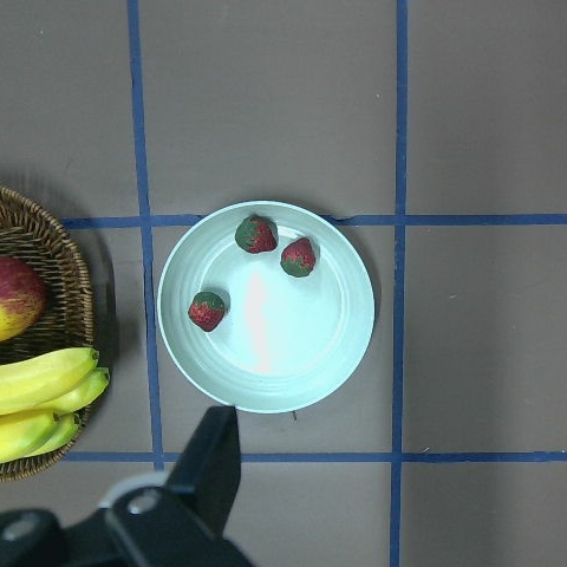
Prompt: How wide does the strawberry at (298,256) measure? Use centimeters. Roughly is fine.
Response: 3cm.

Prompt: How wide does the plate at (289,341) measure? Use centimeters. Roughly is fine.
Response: 20cm.

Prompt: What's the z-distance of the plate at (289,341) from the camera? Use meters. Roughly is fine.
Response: 0.53m.

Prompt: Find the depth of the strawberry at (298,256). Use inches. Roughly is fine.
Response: 19in.

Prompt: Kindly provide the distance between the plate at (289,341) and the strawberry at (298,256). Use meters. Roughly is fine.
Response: 0.09m.

